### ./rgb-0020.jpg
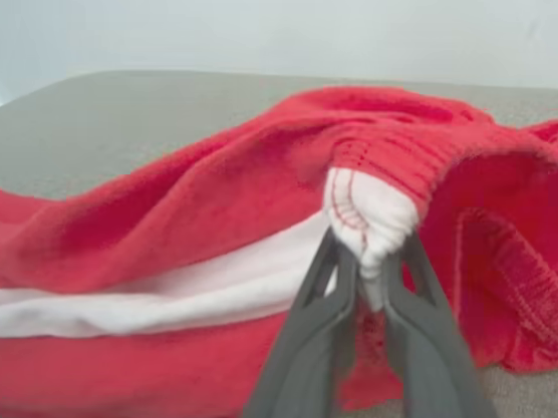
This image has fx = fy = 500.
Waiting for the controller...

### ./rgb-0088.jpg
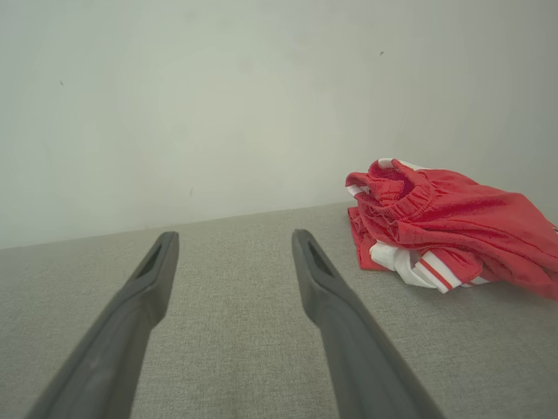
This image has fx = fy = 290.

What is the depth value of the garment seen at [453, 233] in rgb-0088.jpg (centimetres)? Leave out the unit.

25.9

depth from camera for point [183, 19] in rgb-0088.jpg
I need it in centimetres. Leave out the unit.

51.0

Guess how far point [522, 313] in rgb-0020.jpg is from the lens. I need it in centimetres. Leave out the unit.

16.3

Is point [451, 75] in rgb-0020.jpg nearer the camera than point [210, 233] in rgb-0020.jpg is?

No

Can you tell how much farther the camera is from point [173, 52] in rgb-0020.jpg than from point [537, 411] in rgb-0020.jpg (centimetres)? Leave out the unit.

66.5

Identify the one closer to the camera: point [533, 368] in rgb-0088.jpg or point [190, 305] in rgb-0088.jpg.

point [533, 368] in rgb-0088.jpg

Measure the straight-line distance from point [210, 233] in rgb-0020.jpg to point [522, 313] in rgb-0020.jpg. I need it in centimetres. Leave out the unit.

11.0

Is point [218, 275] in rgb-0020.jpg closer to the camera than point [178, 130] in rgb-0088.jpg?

Yes

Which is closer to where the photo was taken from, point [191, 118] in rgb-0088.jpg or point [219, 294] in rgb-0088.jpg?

point [219, 294] in rgb-0088.jpg

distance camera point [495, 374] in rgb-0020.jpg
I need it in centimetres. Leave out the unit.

17.3

